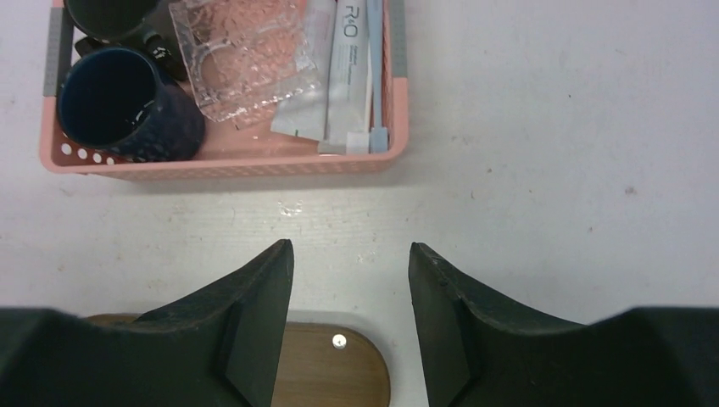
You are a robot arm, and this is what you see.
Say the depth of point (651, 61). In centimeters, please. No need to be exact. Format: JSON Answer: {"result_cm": 36}
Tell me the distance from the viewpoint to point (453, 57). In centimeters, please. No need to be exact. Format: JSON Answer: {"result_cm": 37}
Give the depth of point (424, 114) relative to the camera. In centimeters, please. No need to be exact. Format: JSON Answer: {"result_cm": 36}
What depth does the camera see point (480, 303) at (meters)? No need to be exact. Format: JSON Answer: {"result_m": 0.08}
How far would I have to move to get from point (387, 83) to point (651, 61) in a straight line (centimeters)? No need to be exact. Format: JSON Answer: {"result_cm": 27}
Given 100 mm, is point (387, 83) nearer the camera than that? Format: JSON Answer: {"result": false}
